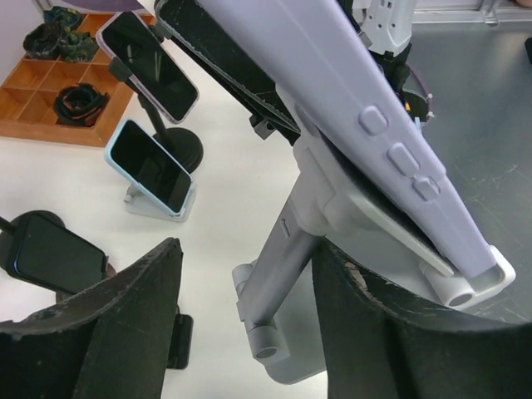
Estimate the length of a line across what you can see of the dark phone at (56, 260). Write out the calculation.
Physical size ≈ 7.2 cm
Edges: (48, 287), (67, 230)
Apparent size = √((67 − 48)² + (287 − 230)²) = 60 px
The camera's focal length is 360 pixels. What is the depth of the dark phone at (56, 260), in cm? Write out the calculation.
Depth = focal length × physical size / apparent size = 360 × 7.2 / 60 = 43.2 cm
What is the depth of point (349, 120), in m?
0.075
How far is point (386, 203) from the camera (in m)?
0.094
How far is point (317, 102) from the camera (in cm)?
7.3
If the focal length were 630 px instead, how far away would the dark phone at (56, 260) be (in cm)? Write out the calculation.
Depth = focal length × physical size / apparent size = 630 × 7.2 / 60 = 75.6 cm
